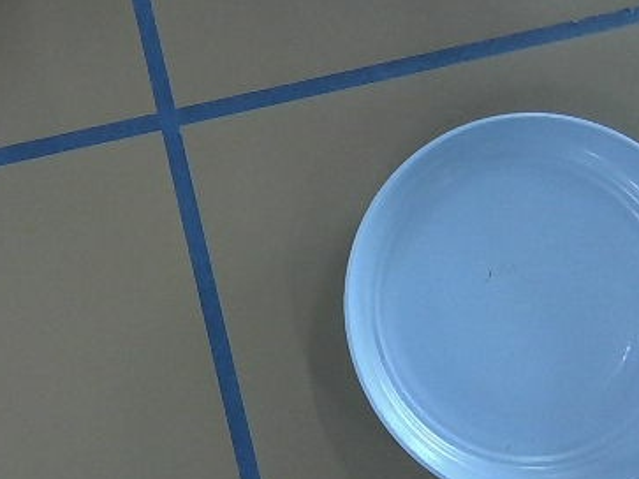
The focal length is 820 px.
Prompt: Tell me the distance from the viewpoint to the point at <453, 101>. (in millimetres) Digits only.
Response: 451

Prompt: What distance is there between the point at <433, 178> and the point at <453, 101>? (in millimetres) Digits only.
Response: 49

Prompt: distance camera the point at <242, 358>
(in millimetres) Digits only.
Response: 424

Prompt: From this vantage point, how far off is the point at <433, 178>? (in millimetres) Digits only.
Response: 433

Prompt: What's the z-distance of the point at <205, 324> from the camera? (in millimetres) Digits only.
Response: 426

